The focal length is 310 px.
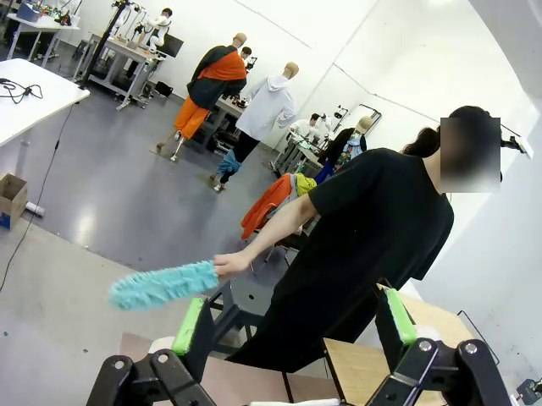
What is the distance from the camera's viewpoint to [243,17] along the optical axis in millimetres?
4776

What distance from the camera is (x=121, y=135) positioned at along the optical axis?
10.315 feet

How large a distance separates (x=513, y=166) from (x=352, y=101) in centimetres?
488.8

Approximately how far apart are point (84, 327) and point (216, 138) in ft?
11.281

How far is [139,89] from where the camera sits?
405.7 cm

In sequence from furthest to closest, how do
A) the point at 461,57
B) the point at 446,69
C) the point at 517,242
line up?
the point at 446,69, the point at 461,57, the point at 517,242

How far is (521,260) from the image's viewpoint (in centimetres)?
229.1

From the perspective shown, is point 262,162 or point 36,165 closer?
point 36,165

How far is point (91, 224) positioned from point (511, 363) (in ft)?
13.841

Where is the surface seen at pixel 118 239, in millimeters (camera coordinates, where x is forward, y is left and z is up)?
(1953, 1066, -223)

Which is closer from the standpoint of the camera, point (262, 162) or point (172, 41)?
point (172, 41)

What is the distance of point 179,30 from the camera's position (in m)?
4.629

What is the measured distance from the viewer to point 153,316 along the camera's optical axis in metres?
1.616

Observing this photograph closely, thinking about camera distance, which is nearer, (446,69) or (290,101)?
(290,101)

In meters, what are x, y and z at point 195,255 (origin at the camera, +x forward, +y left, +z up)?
(2.321, 0.596, -0.374)

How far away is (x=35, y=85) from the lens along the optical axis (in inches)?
42.78

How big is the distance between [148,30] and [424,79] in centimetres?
450.1

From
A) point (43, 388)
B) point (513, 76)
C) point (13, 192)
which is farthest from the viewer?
point (513, 76)

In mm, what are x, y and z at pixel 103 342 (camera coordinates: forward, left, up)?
(1277, 846, -681)

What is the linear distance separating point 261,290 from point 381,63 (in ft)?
19.338

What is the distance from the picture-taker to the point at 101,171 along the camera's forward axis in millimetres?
2422

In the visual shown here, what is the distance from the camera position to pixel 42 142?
7.056 ft

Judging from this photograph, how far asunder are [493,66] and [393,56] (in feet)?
9.675
